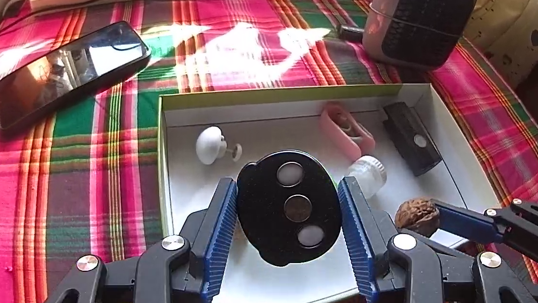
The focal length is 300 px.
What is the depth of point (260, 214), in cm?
11.2
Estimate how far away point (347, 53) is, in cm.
32.5
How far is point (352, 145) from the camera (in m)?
0.219
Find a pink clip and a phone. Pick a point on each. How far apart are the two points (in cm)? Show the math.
Pink clip: at (344, 131), depth ~ 22.9 cm
Phone: at (108, 55), depth ~ 23.4 cm
Offset in the image plane ~ 21.8 cm
Depth offset = 23.4 - 22.9 = 0.5 cm
Straight-line distance = sqrt(offset in the image plane**2 + depth offset**2) = sqrt(21.8**2 + 0.5**2) = 21.8 cm
